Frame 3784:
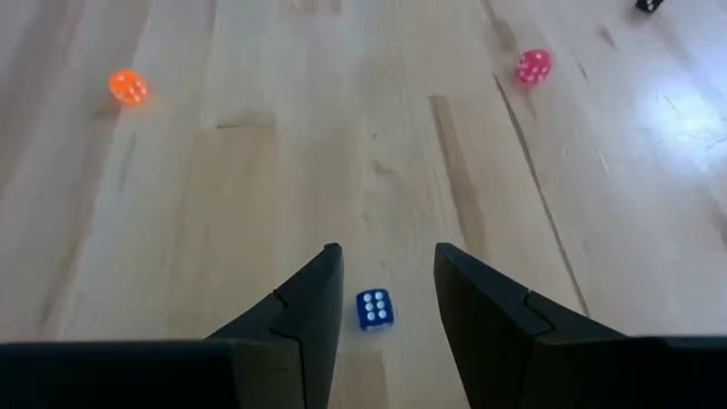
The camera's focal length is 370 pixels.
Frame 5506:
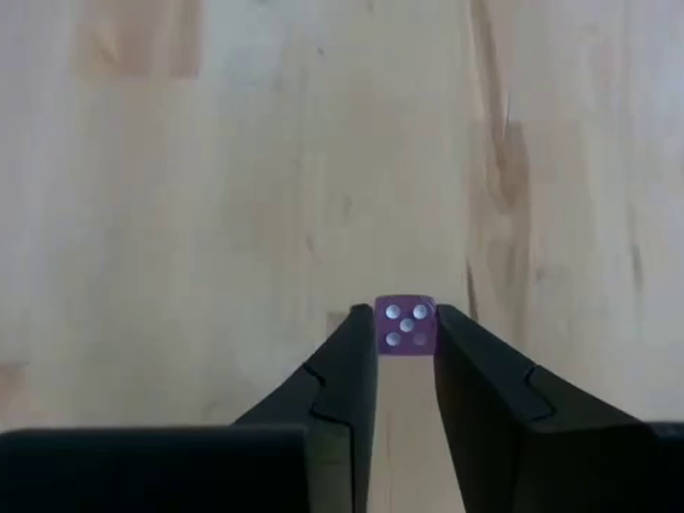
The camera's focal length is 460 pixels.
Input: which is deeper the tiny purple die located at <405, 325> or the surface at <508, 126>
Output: surface at <508, 126>
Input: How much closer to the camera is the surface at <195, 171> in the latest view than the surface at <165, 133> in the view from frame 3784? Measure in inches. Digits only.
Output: 2.0
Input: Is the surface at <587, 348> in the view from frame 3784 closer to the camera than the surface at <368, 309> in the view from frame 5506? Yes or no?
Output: yes
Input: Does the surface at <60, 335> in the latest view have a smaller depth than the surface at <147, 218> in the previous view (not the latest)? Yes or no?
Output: yes
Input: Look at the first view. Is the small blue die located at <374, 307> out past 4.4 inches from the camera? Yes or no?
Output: yes
